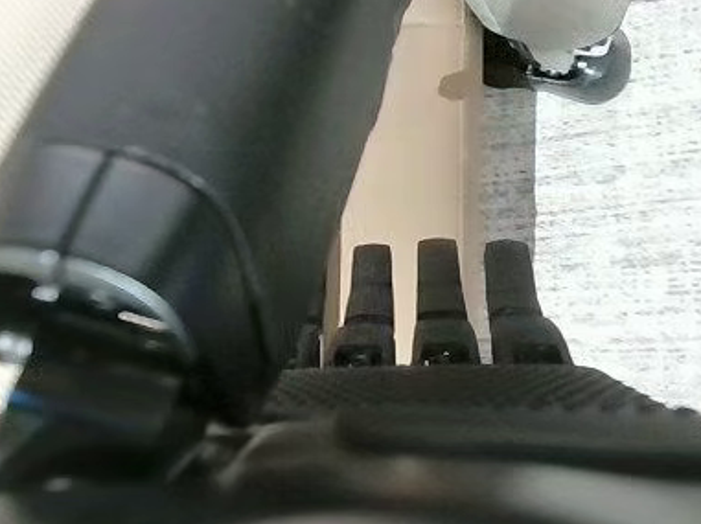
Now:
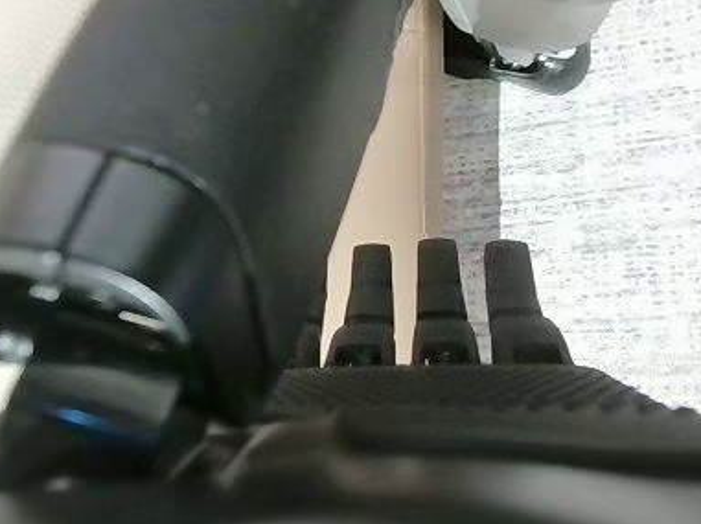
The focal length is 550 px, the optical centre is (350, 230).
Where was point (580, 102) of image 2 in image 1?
[621, 111]
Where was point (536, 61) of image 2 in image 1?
[574, 68]
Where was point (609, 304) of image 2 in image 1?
[651, 322]
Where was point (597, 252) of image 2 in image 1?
[638, 267]
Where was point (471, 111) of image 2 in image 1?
[507, 120]
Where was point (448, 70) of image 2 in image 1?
[485, 80]
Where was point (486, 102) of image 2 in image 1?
[522, 111]
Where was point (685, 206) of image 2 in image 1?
out of view
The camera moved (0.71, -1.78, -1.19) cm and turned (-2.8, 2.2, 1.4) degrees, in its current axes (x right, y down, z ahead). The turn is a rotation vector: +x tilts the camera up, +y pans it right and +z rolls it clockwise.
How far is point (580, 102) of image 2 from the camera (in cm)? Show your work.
In image 1: (621, 111)
Lens distortion: small
Without the rotation = (621, 111) rotated by (2.8, -2.2, -1.4) degrees = (595, 79)
Shift in y = 79 − 102 = -23 px
Pixels from centre = 79 − 230 = -151 px
Depth = (focal length × move down − pixels from centre × move ahead) ÷ shift = (550 × (-1.78) − (-151) × (-1.19)) ÷ (-23) = (-979 − 179.69) ÷ (-23) = -1158.69 ÷ (-23) = 50.4 cm
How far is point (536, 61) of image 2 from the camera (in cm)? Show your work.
In image 1: (574, 68)
Lens distortion: small
Without the rotation = (574, 68) rotated by (2.8, -2.2, -1.4) degrees = (549, 36)
Shift in y = 36 − 61 = -25 px
Pixels from centre = 36 − 230 = -194 px
Depth = (focal length × move down − pixels from centre × move ahead) ÷ shift = (550 × (-1.78) − (-194) × (-1.19)) ÷ (-25) = (-979 − 230.86) ÷ (-25) = -1209.86 ÷ (-25) = 48.4 cm
